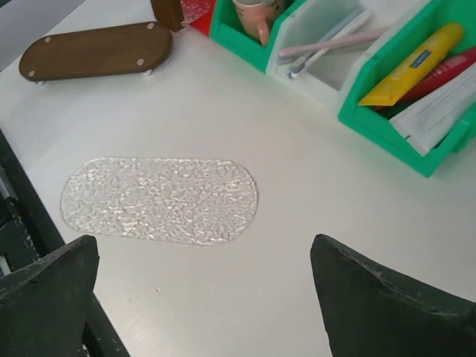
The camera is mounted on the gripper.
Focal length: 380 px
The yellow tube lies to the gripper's right.
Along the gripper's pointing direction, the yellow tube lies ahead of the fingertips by 11.6 inches.
